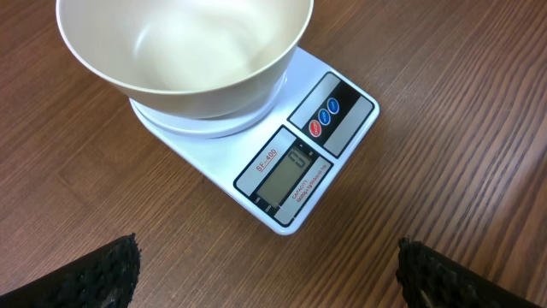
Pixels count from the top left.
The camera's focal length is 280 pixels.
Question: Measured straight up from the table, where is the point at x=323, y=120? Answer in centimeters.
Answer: 2.0 centimeters.

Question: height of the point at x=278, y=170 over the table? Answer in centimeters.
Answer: 2.1 centimeters.

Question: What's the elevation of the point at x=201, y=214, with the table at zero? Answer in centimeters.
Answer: 0.0 centimeters.

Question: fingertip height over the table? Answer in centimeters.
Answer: 13.7 centimeters.

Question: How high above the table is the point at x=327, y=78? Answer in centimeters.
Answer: 2.3 centimeters.

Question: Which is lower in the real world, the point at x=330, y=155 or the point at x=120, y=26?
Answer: The point at x=330, y=155.

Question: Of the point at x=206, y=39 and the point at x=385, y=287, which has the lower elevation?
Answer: The point at x=385, y=287.

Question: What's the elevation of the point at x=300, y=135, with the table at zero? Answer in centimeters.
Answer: 2.1 centimeters.

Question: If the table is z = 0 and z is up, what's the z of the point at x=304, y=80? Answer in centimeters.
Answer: 2.4 centimeters.

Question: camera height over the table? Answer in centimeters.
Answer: 23.8 centimeters.

